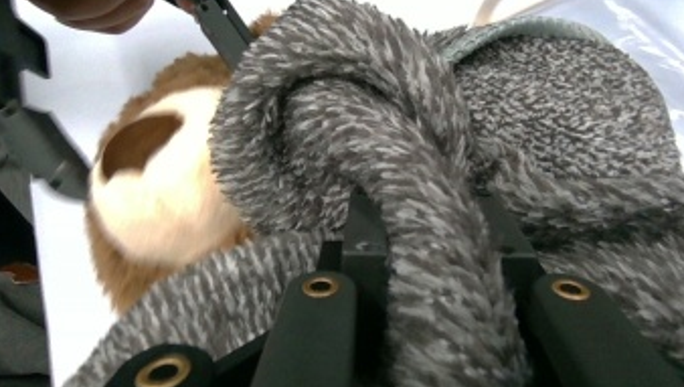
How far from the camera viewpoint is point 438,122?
90mm

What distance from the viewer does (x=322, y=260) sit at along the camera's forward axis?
84 millimetres

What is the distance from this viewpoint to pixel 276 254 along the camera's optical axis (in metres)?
0.093

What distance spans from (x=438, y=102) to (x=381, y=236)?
0.032m

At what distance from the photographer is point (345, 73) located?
0.092 m

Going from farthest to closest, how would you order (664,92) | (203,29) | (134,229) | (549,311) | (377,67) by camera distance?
(664,92), (203,29), (134,229), (377,67), (549,311)

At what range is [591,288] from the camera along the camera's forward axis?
0.222ft

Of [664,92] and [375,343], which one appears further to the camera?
[664,92]

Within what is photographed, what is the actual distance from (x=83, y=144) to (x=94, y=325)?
122mm

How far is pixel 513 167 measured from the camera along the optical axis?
100 mm

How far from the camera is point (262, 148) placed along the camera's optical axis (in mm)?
97

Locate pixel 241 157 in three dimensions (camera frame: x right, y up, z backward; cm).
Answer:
(-2.2, 0.8, -9.8)

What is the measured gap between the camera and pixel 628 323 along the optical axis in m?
0.060

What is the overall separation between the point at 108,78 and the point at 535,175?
1.032ft

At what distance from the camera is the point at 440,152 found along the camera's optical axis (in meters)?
0.089

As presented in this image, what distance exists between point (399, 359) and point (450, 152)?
4.3 cm

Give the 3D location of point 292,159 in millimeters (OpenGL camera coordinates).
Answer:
(-11, 8, -97)

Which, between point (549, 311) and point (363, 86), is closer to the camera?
point (549, 311)

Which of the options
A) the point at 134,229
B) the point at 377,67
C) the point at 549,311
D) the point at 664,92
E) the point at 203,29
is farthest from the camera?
the point at 664,92

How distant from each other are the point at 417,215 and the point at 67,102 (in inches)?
12.40

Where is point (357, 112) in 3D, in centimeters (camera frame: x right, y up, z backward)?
(0.3, 1.6, -8.9)

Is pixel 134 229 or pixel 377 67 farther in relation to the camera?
pixel 134 229
